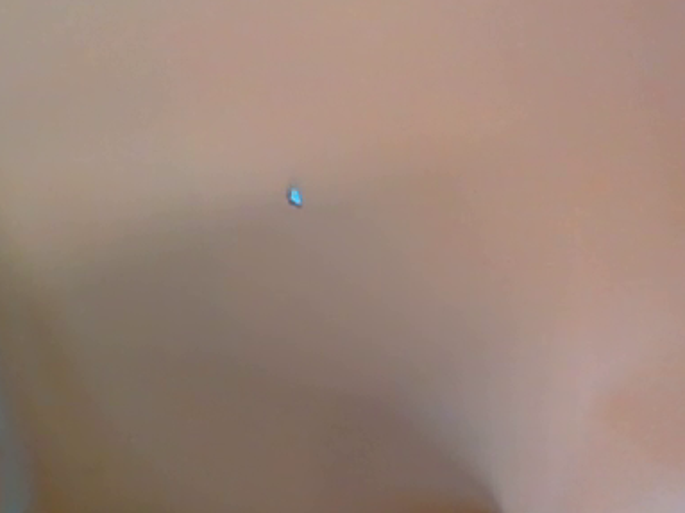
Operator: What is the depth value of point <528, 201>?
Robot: 12.5 centimeters
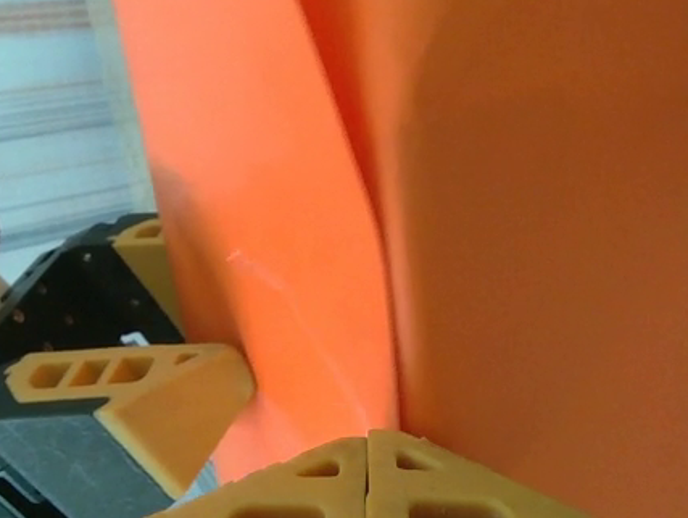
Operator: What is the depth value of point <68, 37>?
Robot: 67.7 centimeters
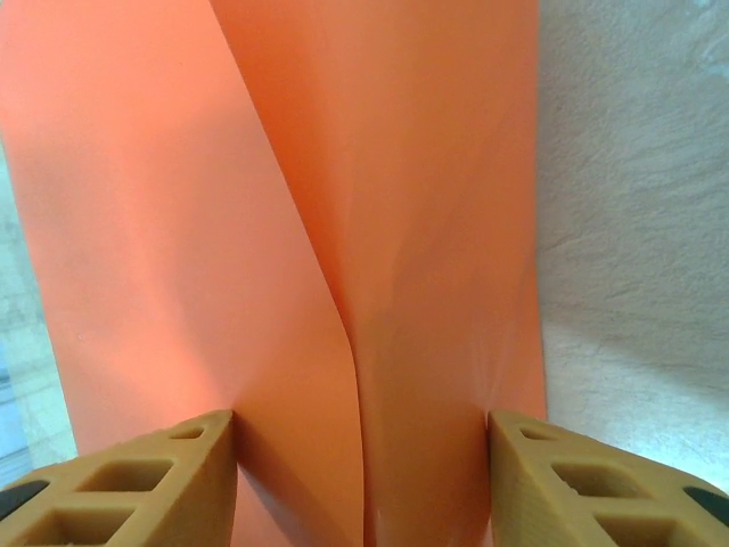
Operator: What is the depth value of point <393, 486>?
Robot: 8.6 centimeters
